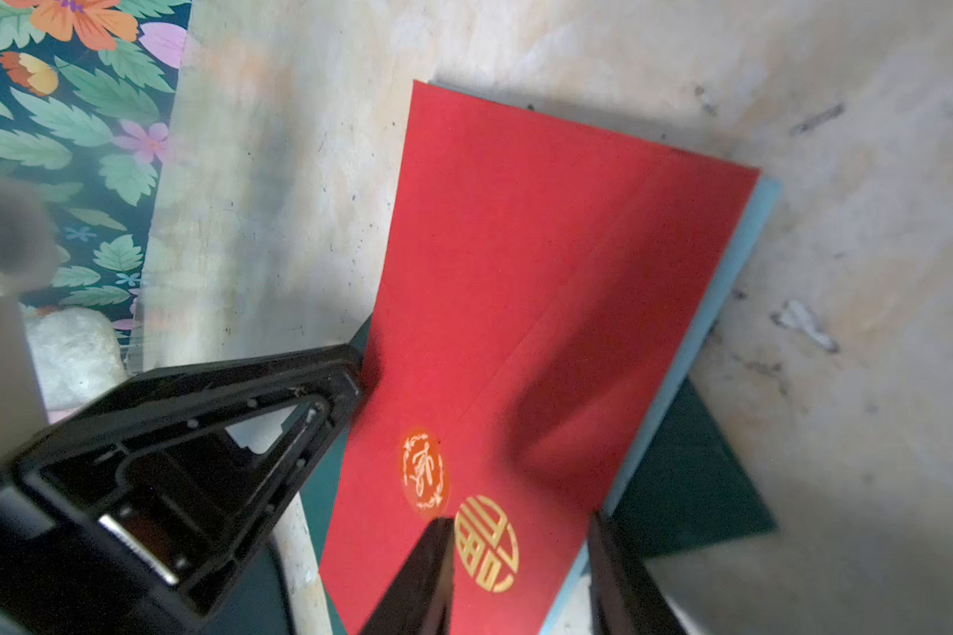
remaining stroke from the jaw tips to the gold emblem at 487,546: 1 cm
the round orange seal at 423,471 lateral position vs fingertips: left by 3 cm
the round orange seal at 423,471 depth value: 13 cm
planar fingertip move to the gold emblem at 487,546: left by 1 cm; down by 2 cm
